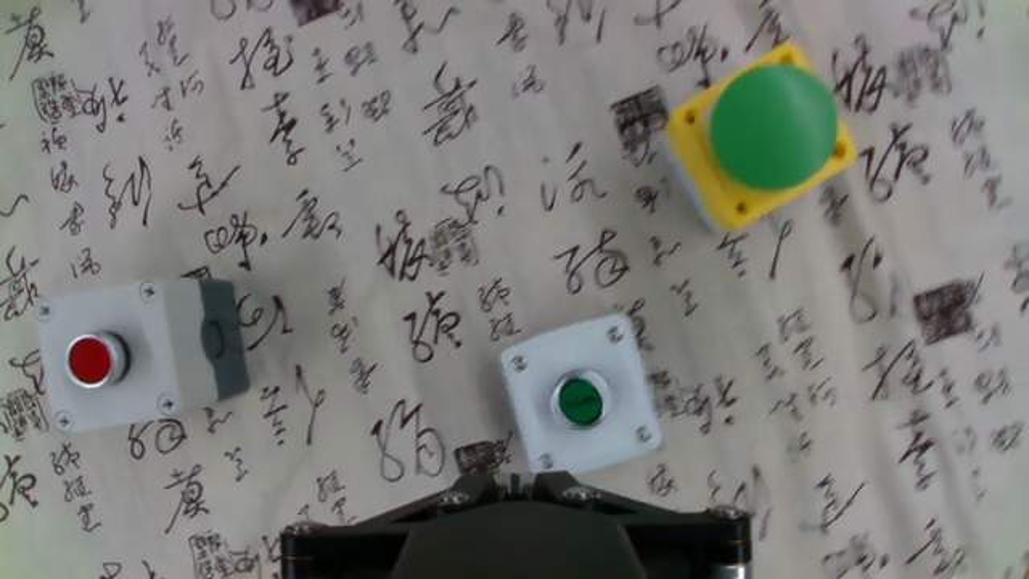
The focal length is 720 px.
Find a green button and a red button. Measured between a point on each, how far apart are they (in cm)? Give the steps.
Green button: at (581, 399), depth: about 36.5 cm
Red button: at (139, 362), depth: about 38.3 cm
Offset in the image plane: about 23.1 cm
Depth offset = 38.3 - 36.5 = 1.8 cm
Distance = sqrt(offset in the image plane^2 + depth offset^2) = sqrt(23.1^2 + 1.8^2) = 23.2 cm
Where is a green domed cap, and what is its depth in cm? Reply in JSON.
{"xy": [764, 131], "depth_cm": 34.9}
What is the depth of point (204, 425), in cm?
46.6
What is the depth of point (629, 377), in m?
0.372
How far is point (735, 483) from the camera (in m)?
0.439
